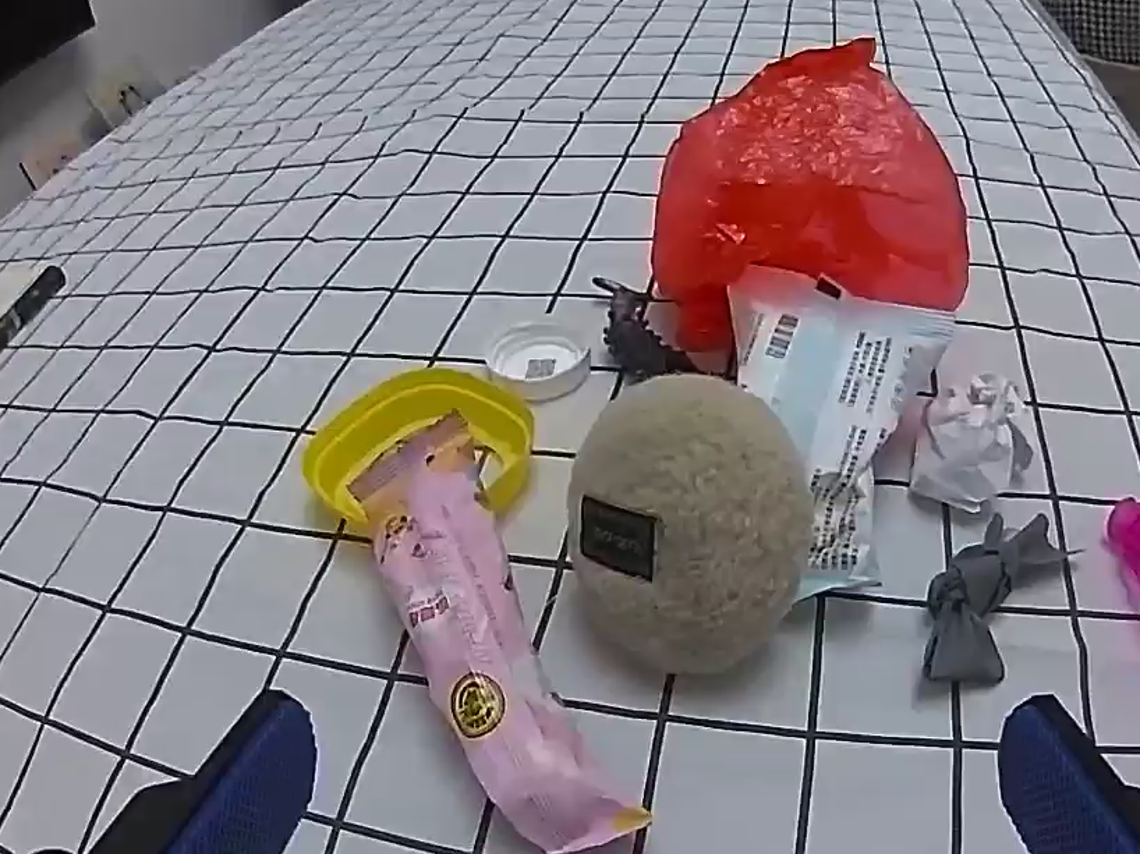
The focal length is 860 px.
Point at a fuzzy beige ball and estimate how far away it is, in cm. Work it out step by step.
Position in the image: (693, 505)
Edges: (690, 376), (690, 672)
Span in pixels = 672 - 376 = 296 px
Actual span ~ 7.4 cm
Distance = focal length * actual span / span in pixels = 860 * 7.4 / 296 = 21.5 cm
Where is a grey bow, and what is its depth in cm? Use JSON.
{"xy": [979, 581], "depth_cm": 22.5}
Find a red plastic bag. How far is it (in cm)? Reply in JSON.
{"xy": [815, 172], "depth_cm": 24.5}
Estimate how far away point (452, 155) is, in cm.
47.8
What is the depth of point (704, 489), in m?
0.197
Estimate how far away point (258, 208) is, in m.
0.456
